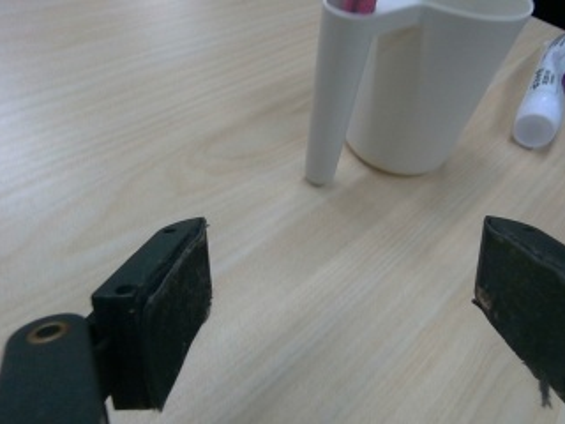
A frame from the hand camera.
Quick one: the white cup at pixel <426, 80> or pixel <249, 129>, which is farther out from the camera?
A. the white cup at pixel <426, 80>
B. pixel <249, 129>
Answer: B
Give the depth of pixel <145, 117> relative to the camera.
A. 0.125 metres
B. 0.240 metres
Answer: B
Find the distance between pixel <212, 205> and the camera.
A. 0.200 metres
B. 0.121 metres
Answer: A
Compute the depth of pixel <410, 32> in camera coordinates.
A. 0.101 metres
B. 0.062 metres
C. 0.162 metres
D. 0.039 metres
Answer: C
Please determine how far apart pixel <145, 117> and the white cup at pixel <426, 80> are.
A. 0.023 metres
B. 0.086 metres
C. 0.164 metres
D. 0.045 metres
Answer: C
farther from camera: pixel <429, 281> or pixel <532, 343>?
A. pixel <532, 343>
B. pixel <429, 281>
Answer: B
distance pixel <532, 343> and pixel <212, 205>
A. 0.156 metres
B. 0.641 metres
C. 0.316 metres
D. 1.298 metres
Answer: A
